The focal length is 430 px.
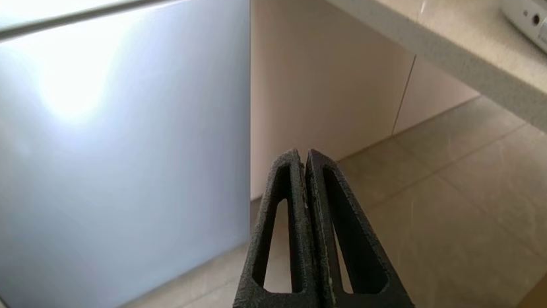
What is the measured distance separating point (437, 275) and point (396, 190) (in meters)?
0.33

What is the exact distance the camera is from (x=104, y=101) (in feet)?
2.42

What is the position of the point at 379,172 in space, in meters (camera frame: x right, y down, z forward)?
(0.374, 0.068, 1.533)

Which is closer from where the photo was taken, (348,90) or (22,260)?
(22,260)

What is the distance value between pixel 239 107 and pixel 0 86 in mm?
444

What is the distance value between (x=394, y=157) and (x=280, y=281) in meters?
0.68

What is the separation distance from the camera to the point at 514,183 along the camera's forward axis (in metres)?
1.51

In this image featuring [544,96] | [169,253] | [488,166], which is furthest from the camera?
[488,166]

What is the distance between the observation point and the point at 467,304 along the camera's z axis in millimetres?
1175

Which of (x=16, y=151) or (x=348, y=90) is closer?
(x=16, y=151)

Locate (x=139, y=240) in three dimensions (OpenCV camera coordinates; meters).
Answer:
(-0.316, 0.204, 0.997)

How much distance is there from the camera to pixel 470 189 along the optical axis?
1.49m

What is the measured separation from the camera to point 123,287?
1.07m

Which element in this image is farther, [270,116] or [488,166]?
[488,166]

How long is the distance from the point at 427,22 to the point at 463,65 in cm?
7.6

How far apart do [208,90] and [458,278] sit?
35.76 inches

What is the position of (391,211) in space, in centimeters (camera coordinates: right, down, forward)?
(38.6, 19.0, 140.6)

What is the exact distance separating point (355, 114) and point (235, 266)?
23.08 inches

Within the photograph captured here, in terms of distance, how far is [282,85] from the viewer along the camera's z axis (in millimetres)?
1085

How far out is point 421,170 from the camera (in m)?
1.55

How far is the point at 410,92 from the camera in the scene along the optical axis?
1.44 meters

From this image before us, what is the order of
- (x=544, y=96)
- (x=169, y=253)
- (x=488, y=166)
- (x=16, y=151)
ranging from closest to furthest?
(x=544, y=96), (x=16, y=151), (x=169, y=253), (x=488, y=166)

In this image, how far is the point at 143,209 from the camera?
3.093 feet
